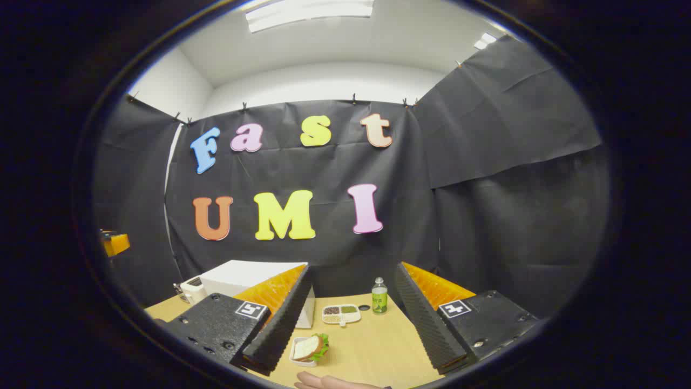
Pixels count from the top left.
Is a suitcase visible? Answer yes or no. No
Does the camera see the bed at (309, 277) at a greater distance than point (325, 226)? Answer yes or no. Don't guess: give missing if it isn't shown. missing
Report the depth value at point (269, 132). Around 96.8 cm.
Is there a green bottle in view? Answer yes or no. Yes
